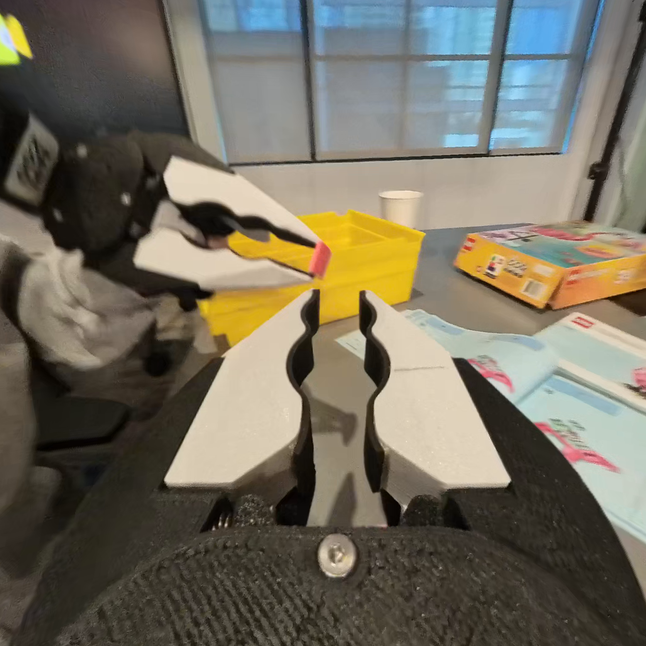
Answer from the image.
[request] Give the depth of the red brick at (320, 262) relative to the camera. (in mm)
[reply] 185mm
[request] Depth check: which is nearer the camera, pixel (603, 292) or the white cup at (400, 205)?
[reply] pixel (603, 292)
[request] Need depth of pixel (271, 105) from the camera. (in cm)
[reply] 261.2cm
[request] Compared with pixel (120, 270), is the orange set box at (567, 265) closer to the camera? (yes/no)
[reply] no
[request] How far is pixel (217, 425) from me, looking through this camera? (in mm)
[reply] 77mm
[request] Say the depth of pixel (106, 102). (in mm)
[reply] 1254mm
